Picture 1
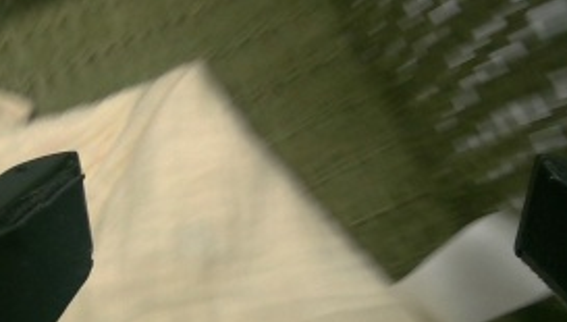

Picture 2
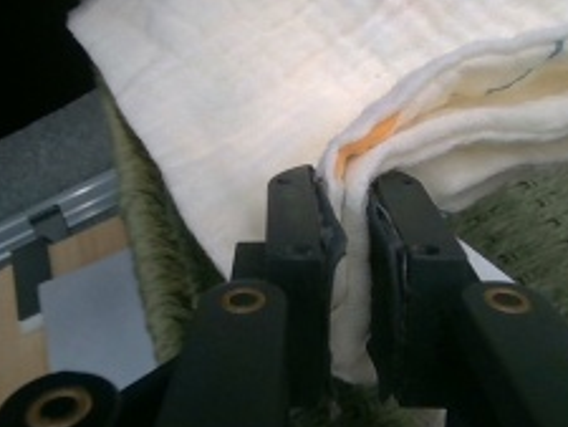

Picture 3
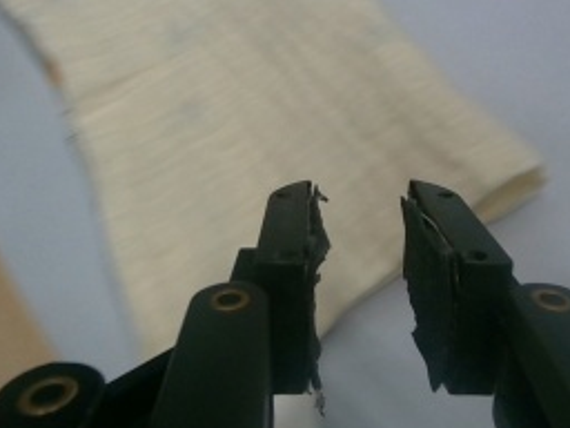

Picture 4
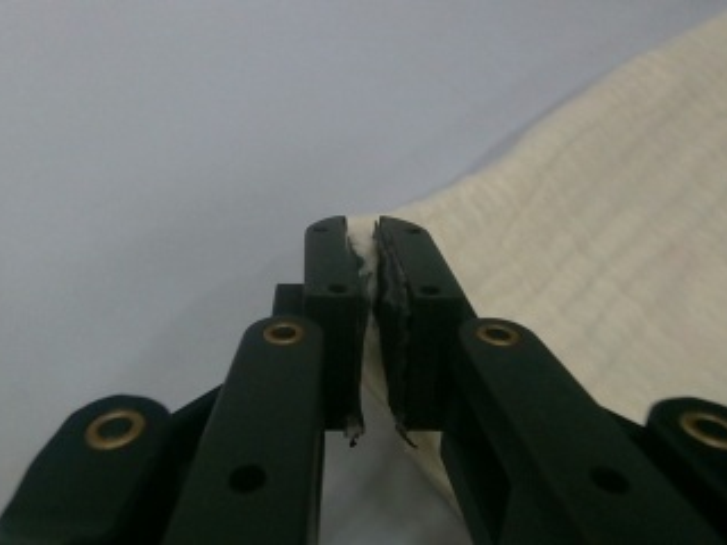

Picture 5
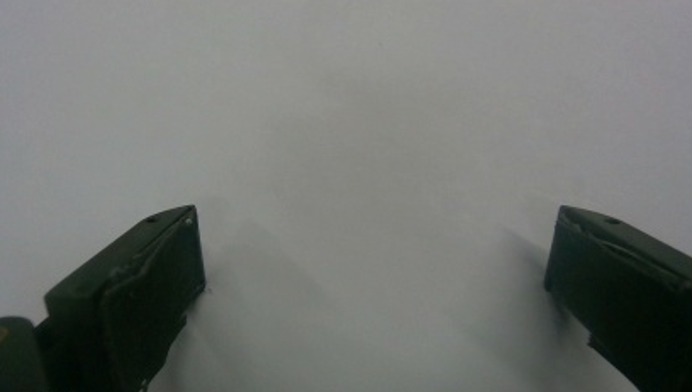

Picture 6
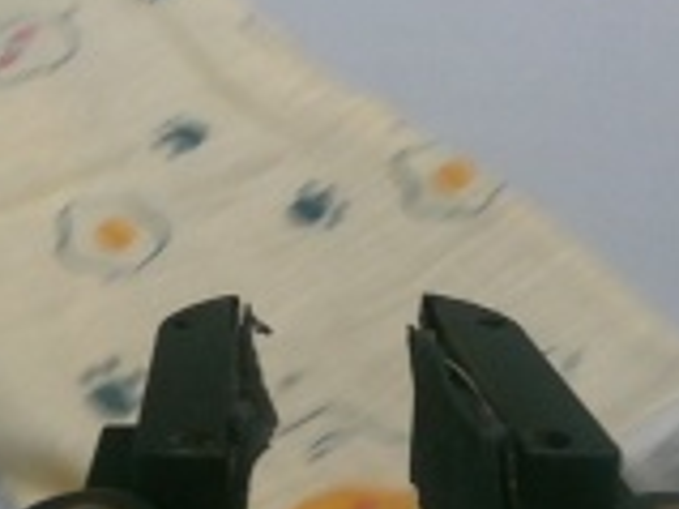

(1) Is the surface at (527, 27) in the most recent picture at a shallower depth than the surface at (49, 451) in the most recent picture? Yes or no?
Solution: No.
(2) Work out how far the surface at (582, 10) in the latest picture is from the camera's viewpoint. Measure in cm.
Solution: 30.5
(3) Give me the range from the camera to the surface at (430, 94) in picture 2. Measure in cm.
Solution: 10.8
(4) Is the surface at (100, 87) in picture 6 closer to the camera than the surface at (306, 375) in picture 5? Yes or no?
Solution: No.
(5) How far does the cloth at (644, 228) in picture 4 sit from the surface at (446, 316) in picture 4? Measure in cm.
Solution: 10.0
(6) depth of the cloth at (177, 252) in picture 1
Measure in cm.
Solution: 20.0
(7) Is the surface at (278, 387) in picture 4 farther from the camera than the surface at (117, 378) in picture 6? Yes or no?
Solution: No.
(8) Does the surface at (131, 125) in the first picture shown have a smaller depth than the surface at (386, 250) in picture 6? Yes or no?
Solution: Yes.
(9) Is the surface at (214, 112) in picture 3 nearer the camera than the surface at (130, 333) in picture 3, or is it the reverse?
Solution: surface at (130, 333) in picture 3
